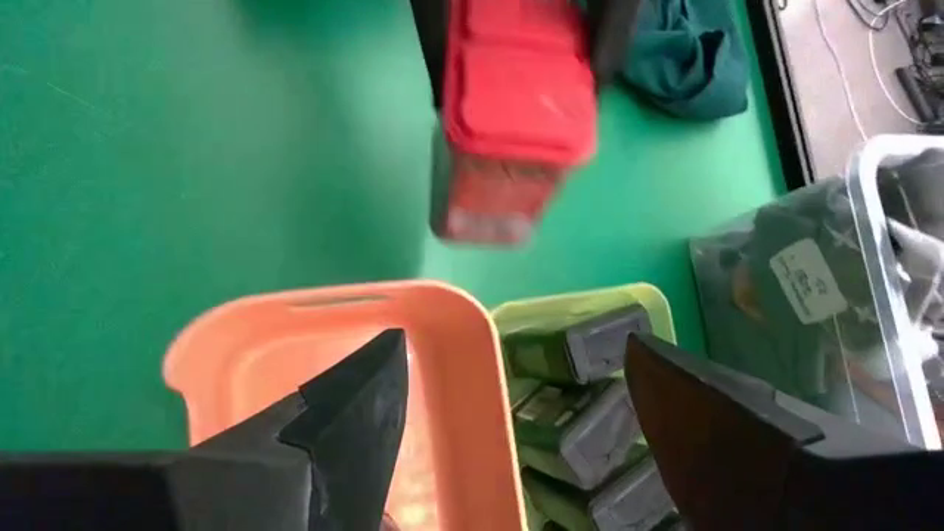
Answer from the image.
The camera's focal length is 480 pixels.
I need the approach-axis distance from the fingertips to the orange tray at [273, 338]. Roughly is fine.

5 in.

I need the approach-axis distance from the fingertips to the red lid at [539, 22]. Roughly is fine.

3 in.

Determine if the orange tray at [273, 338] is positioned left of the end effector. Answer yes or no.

Yes.

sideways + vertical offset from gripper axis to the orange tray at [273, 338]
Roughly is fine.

Left by 5 in and down by 3 in.

